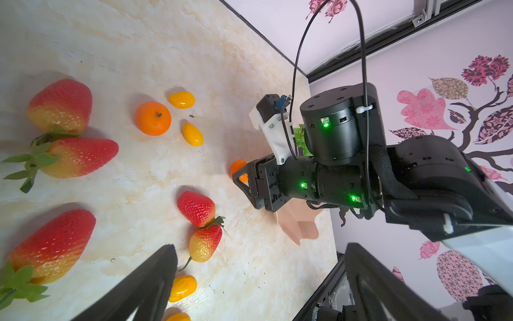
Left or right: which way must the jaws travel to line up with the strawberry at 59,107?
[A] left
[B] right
A
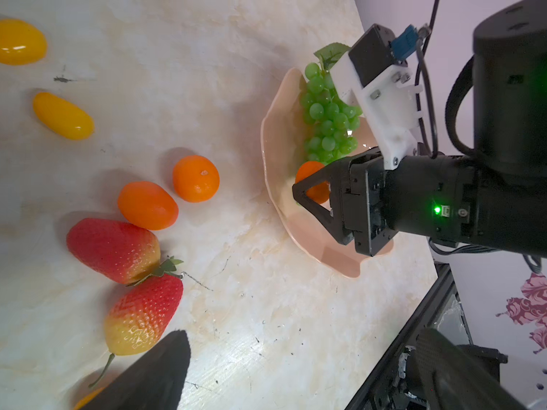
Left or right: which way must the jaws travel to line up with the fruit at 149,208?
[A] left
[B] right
A
